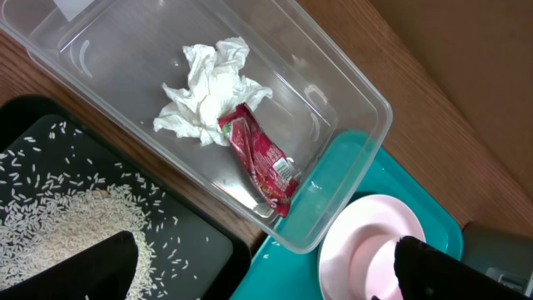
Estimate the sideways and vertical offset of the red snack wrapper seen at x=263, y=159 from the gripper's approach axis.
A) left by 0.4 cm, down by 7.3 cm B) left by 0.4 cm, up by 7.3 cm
A
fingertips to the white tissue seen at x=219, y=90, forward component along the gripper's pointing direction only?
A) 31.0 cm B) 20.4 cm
B
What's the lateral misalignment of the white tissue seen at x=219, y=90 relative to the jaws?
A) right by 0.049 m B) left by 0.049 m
B
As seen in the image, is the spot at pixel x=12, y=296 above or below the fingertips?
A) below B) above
A
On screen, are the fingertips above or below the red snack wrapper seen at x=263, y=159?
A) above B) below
B
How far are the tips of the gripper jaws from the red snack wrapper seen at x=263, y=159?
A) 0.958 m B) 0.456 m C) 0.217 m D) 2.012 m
C
